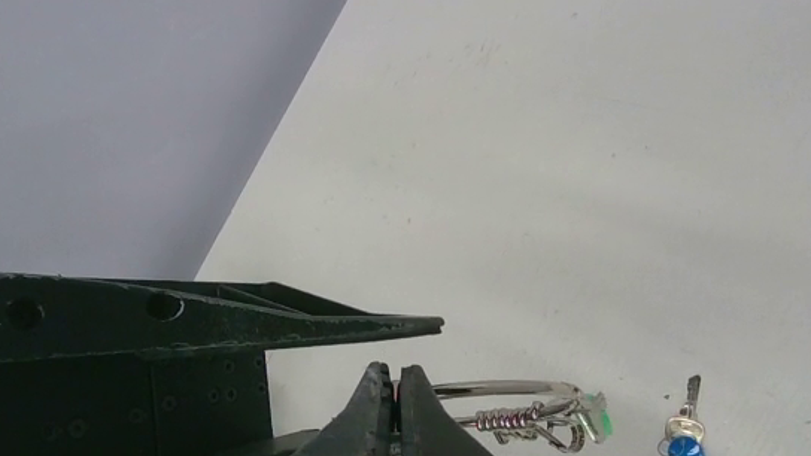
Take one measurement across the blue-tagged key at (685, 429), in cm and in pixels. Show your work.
Real span ≈ 2.5 cm
Edges: (665, 432), (703, 428)
Span in the image = √((703 - 665)² + (432 - 428)²) = 38 px
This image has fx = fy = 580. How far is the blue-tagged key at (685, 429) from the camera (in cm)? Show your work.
Distance from the camera = focal length × real span / span in the image = 580 × 2.5 / 38 = 38.2 cm
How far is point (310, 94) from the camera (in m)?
0.762
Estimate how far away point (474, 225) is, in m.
0.558
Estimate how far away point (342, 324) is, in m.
0.166
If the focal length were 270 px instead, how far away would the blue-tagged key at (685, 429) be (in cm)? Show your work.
Distance from the camera = focal length × real span / span in the image = 270 × 2.5 / 38 = 17.8 cm
